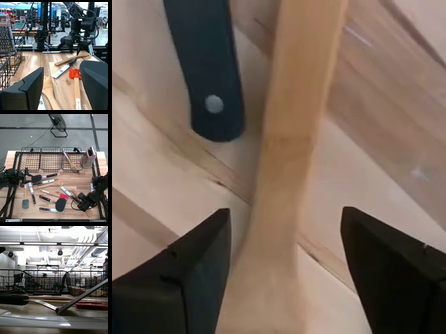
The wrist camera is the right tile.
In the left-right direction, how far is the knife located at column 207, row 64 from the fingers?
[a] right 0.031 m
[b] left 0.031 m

b

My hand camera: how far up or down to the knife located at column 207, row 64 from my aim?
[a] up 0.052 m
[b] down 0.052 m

a

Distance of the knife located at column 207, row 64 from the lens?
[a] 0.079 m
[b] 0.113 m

b

